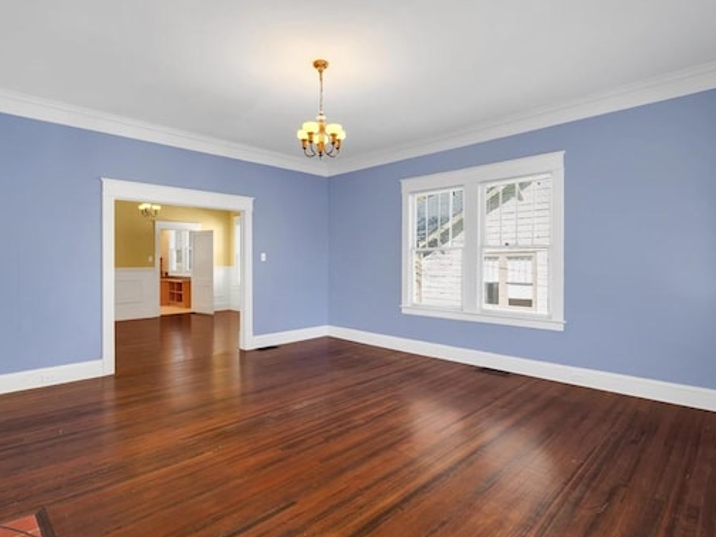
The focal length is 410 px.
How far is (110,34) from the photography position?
2778 millimetres

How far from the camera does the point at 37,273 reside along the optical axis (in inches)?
157

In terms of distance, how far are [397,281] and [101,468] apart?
162 inches

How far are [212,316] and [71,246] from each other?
5061mm

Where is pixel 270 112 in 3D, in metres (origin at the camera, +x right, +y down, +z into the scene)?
(-0.94, -1.67, 4.34)

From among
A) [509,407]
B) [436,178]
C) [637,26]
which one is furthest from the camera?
[436,178]

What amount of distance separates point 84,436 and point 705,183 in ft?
17.5

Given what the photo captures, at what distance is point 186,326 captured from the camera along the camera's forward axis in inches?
308

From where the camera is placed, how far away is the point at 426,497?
7.52 ft

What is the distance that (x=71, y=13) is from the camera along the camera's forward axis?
99.7 inches

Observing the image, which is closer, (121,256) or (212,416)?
(212,416)

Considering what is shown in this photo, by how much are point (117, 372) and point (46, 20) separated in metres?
3.50

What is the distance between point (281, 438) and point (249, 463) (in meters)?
0.39

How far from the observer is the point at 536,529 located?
2062mm

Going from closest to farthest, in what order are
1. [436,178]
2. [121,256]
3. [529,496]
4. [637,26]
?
[529,496], [637,26], [436,178], [121,256]

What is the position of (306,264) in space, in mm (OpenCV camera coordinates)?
(-833, -62, 6498)

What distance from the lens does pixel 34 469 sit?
2487 millimetres

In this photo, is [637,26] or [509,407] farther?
[509,407]

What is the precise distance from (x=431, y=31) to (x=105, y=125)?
11.8 feet

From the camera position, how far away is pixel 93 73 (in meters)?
3.33

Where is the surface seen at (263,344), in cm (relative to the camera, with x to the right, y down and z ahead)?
(-137, 109, 592)

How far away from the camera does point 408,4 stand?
2549 millimetres

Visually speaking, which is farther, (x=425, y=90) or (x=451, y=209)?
(x=451, y=209)
